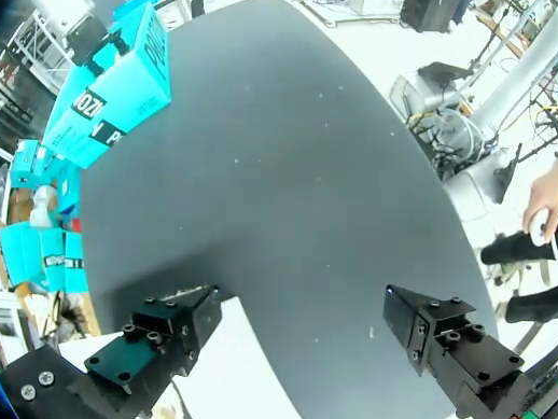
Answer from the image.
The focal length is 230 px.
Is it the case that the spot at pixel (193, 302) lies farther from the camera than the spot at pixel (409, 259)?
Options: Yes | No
No
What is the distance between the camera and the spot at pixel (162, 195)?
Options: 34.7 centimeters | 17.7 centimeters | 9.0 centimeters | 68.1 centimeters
34.7 centimeters
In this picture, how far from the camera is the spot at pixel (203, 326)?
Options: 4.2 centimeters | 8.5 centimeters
8.5 centimeters
